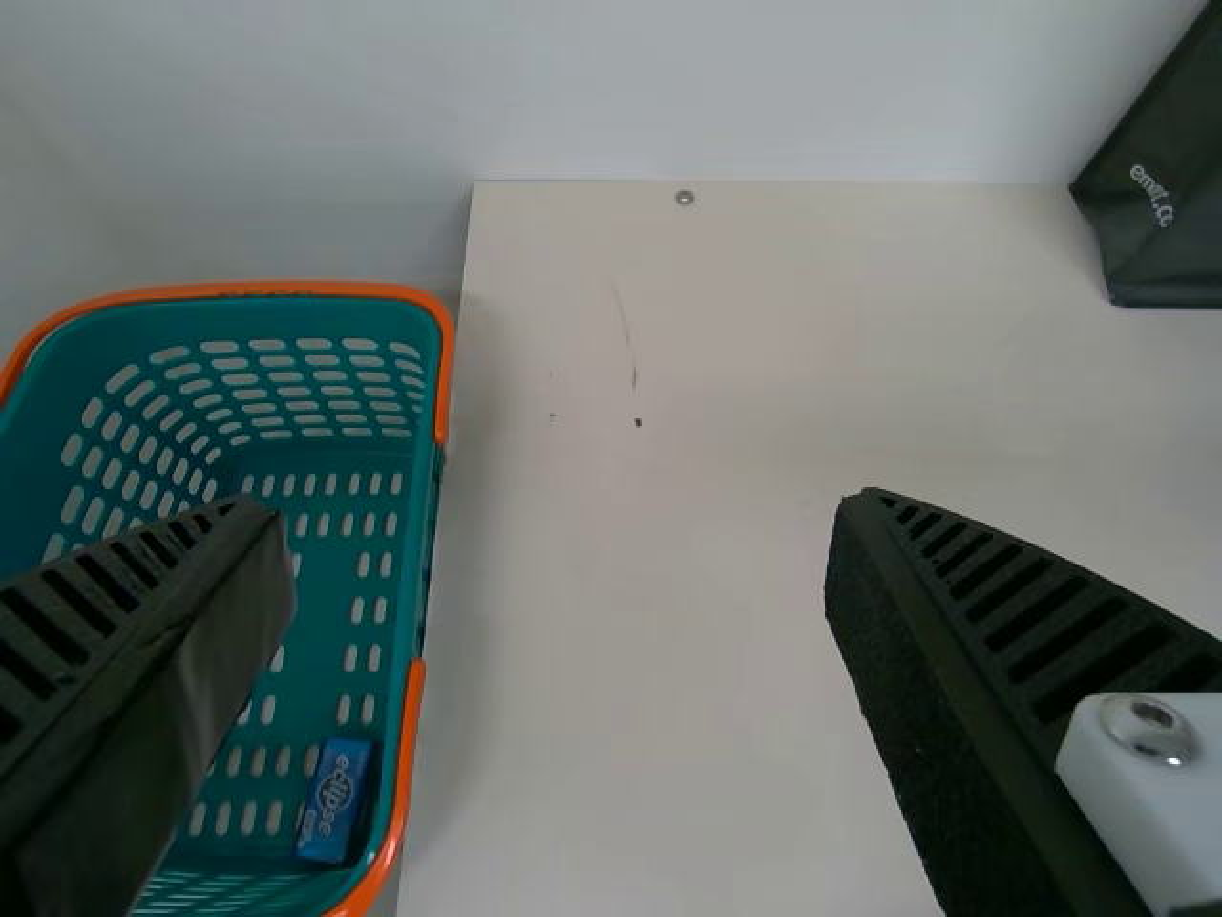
(1) How far is the small blue box at pixel x=335, y=801 from where the picture was taken?
[a] 79.0 centimetres [b] 50.0 centimetres
Solution: b
(2) Find the true width of the small blue box at pixel x=335, y=801.
[a] 5.7 centimetres [b] 3.8 centimetres [c] 2.6 centimetres
Solution: b
